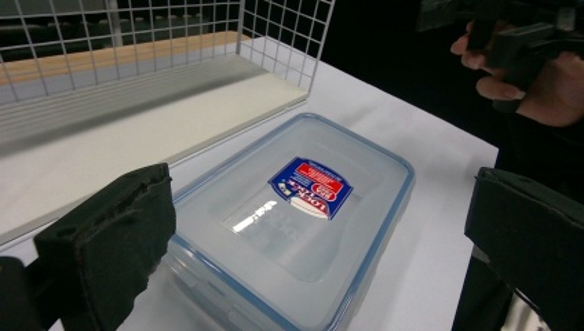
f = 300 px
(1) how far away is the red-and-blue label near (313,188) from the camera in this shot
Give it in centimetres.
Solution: 21.7
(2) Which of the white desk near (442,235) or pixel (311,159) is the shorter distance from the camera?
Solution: pixel (311,159)
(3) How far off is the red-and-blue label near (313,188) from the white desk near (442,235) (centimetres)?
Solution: 17.0
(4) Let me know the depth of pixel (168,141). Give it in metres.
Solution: 0.303
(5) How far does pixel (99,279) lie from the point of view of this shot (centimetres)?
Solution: 5.8
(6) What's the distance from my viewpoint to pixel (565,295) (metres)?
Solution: 0.062
